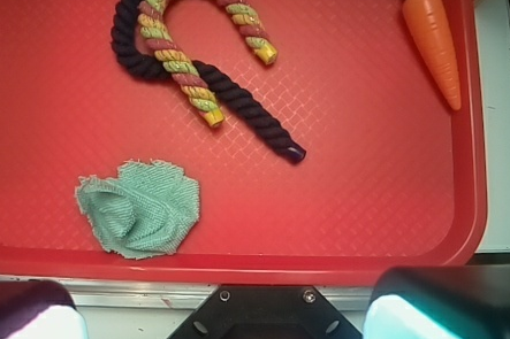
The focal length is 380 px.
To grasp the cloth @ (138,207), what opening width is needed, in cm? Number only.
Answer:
8.5
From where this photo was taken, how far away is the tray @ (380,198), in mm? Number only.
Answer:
277
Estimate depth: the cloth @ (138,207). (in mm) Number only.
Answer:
269
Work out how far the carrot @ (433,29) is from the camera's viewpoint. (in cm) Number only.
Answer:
26.9
